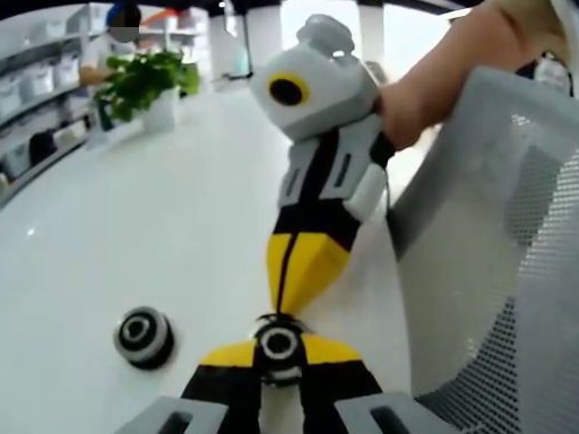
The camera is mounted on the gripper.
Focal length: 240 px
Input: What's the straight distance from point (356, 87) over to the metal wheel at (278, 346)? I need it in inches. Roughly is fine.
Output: 6 inches or so.
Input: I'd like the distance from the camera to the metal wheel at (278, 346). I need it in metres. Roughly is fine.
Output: The metal wheel at (278, 346) sits about 0.12 metres away.
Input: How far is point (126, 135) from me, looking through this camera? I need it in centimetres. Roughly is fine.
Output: It's roughly 74 centimetres from the lens.
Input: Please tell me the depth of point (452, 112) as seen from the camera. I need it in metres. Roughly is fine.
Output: 0.17 metres, roughly.
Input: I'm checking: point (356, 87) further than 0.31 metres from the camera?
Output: no
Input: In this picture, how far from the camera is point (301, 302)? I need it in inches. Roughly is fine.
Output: That's 5 inches.
